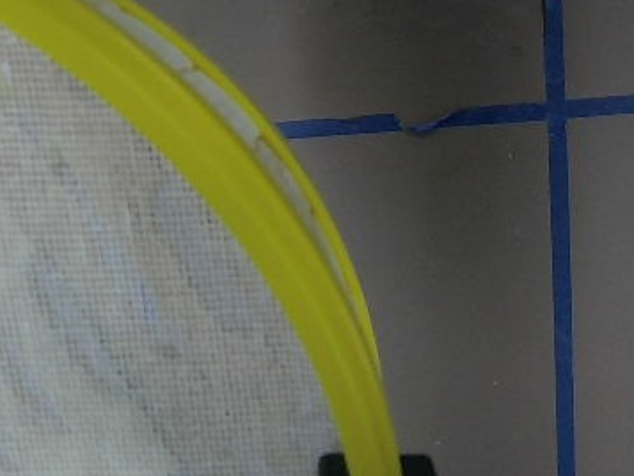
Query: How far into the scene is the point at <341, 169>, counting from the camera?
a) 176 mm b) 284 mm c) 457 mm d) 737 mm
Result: c
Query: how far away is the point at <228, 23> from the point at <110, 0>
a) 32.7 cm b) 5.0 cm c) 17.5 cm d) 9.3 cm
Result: a
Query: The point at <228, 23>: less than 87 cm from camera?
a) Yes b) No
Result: a
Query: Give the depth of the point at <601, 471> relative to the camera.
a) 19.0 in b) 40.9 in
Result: a
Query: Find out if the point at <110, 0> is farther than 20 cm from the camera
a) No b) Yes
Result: a
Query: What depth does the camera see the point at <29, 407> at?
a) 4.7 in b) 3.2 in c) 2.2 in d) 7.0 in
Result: d
